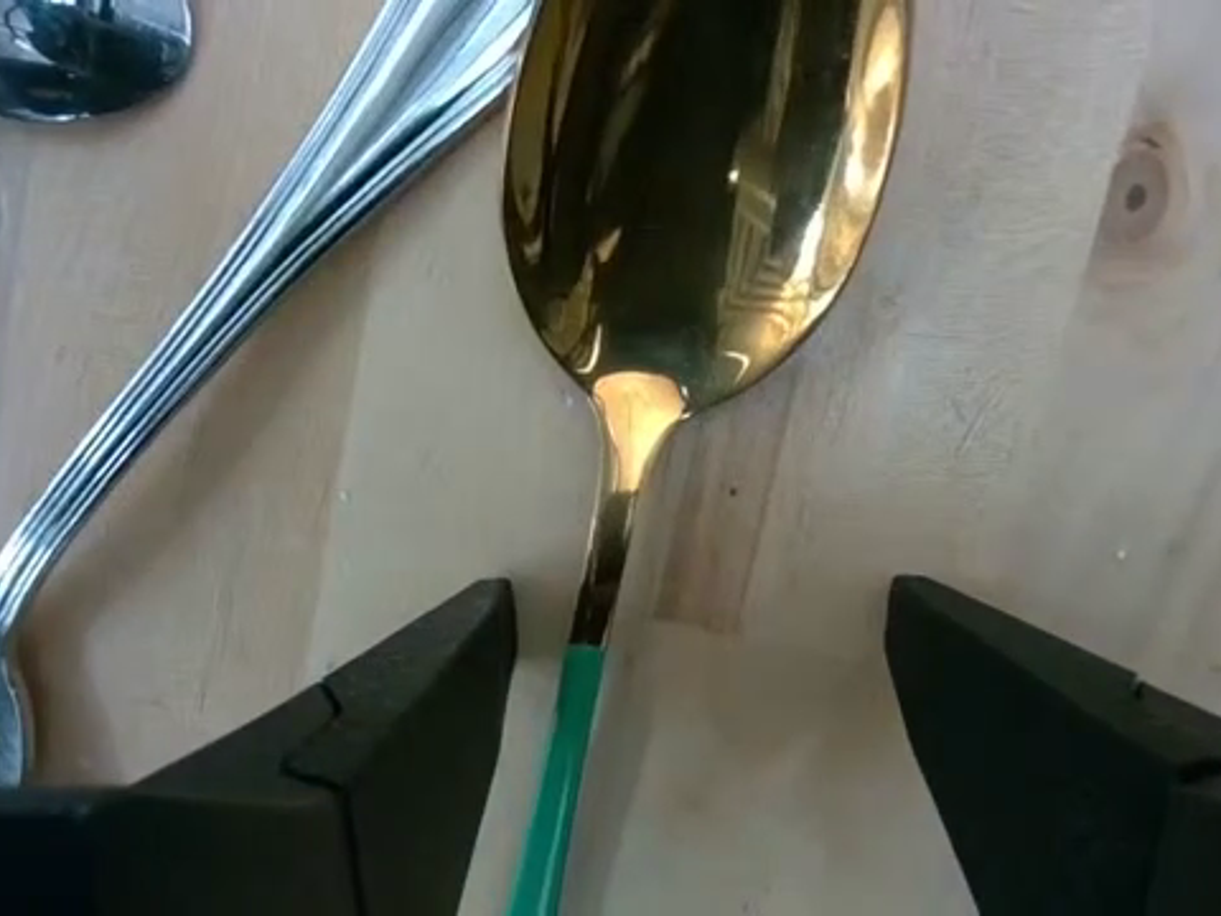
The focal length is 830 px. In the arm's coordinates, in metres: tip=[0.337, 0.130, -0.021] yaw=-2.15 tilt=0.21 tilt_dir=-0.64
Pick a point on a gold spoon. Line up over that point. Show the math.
Gold spoon: pixel (695, 207)
Going straight down, the gripper lands at: (701, 607)
Error right in the picture ≈ -0.002 m
Error up in the picture ≈ 0.051 m
Picture right, in the arm's axes = (cos(yaw), sin(yaw)) = (cos(-2.15), sin(-2.15)) = (-0.547, -0.837)
Picture up, in the arm's axes = (-sin(yaw), cos(yaw)) = (0.837, -0.547)
Move = error right × picture right + error up × picture up = -0.002 × (-0.547, -0.837) + 0.051 × (0.837, -0.547) = (0.044, -0.026) m
New position = tip + move = (0.337, 0.130) + (0.044, -0.026) = (0.381, 0.104) m
Length of the move = √(0.044² + (-0.026)²) = 0.051 m
Already lined up (within 0.02 m)? 0.051 ≥ 0.02, so no
